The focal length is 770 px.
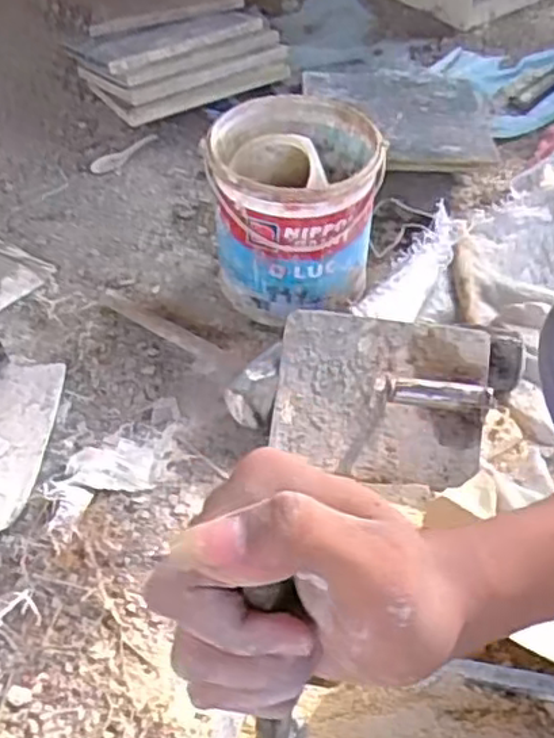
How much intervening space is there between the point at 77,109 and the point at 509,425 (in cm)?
81.6

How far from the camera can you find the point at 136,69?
1121mm

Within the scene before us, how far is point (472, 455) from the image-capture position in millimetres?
739

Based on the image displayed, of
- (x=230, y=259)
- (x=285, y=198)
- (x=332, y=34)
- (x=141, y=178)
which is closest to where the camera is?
(x=285, y=198)

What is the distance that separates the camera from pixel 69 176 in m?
1.102

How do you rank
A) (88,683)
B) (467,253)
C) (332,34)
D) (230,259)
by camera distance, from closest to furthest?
1. (88,683)
2. (230,259)
3. (467,253)
4. (332,34)

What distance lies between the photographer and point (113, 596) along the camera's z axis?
0.679 metres

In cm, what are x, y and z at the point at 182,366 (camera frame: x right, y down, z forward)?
(-10.5, -0.2, 86.9)

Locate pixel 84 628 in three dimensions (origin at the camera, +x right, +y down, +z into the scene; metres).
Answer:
(-0.165, 0.224, 0.664)

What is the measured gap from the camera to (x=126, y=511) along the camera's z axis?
2.433 feet

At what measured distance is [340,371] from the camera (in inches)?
30.43

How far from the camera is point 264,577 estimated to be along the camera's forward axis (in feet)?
0.663

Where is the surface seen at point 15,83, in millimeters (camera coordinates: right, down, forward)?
(-396, -434, 1233)

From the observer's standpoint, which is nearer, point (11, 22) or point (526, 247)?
point (526, 247)

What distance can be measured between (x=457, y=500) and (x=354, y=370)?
0.582ft

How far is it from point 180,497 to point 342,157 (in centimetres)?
42.7

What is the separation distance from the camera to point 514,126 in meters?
1.169

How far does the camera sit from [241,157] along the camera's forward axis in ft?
2.768

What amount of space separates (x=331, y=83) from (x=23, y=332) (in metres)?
0.558

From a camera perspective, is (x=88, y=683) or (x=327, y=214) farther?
(x=327, y=214)

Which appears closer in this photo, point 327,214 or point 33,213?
point 327,214

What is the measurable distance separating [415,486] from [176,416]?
263 mm

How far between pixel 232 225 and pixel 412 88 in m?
0.488
